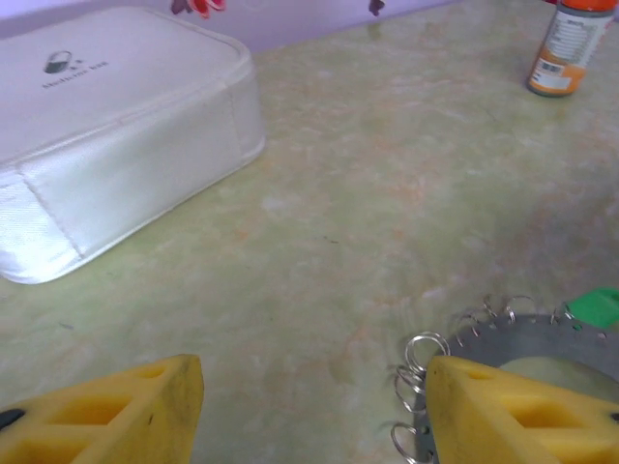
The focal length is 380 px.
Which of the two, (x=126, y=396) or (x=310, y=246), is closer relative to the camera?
(x=126, y=396)

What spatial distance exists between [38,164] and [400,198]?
0.856ft

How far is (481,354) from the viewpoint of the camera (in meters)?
0.23

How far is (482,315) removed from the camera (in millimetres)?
244

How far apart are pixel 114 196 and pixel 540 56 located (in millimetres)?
456

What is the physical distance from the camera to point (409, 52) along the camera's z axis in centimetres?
52.7

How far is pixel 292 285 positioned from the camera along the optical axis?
266 millimetres

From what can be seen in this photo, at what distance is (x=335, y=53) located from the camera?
0.54 metres

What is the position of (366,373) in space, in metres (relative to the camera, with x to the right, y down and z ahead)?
(0.033, 0.083, 0.222)

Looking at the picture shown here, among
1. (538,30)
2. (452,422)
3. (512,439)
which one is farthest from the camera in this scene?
(538,30)

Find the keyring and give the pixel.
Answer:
(546, 342)

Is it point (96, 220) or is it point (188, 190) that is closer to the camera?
point (96, 220)

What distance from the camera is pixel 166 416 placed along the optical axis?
73 millimetres

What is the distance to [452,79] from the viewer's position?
1.537ft

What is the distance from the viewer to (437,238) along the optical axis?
29.1cm

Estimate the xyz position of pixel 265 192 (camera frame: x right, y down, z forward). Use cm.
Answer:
(-3.9, -3.4, 33.5)

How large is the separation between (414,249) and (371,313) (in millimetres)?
65

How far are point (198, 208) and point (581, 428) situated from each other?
11.90 inches
